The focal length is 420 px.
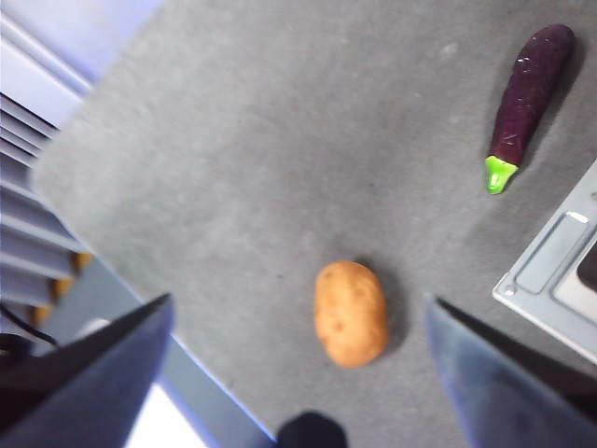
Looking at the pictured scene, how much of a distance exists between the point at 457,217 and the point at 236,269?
0.238 m

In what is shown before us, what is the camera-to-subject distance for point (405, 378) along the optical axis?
0.360m

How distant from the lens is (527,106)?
0.370 meters

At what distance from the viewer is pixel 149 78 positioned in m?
0.658

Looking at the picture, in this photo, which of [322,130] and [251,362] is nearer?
[251,362]

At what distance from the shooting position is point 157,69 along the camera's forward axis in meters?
0.660

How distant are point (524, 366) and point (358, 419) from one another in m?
0.307

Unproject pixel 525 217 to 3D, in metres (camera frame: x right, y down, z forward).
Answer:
(0.191, -0.005, 0.368)

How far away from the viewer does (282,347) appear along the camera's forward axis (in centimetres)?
41.4

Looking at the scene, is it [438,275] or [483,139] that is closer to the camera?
[438,275]

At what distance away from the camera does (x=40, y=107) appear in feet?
4.741

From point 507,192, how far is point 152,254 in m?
0.406

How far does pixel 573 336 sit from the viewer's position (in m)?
0.270

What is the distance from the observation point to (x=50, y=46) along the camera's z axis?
135.6 centimetres

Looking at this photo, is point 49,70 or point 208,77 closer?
point 208,77

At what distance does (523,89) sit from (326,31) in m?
0.271

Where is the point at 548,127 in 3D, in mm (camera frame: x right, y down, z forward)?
(222, -87, 386)
